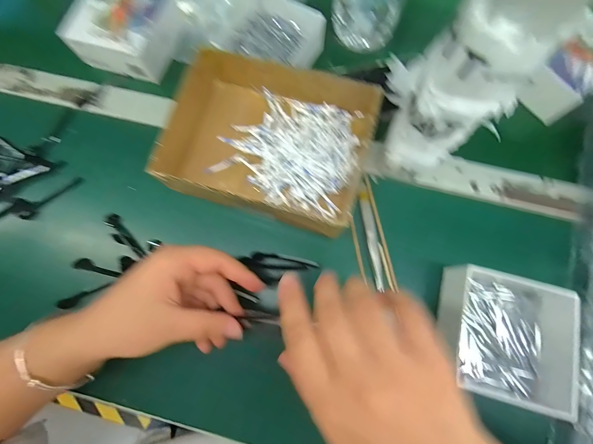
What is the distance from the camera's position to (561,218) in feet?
0.93

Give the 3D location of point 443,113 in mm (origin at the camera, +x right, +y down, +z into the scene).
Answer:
(108, -79, 195)

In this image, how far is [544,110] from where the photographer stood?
12.84 inches

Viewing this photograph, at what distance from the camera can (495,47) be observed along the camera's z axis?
0.14 metres

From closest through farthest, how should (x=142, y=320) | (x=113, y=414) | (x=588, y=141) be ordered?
1. (x=142, y=320)
2. (x=588, y=141)
3. (x=113, y=414)

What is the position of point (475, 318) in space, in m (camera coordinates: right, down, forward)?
(0.180, 0.098, 0.269)

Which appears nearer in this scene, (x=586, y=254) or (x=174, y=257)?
(x=174, y=257)

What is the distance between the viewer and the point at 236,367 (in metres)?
0.30

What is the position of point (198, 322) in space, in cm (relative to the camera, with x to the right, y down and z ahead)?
(-7.3, 7.5, 20.0)

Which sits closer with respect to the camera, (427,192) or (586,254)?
(586,254)

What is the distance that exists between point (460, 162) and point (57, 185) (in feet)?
1.53

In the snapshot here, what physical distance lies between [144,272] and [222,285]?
59mm

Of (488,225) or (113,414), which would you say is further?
(113,414)

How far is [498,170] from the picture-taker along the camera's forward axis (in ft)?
1.04

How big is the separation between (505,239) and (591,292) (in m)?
0.08

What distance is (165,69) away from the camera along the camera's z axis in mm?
362

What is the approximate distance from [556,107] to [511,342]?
27.6 cm

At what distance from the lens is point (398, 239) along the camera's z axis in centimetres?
38.9

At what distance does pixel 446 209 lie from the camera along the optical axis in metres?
0.36

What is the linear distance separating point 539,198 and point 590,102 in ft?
0.43

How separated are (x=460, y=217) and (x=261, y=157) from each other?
0.26 meters

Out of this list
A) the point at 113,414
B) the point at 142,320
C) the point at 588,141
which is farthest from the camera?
the point at 113,414

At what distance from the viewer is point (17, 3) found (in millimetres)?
559
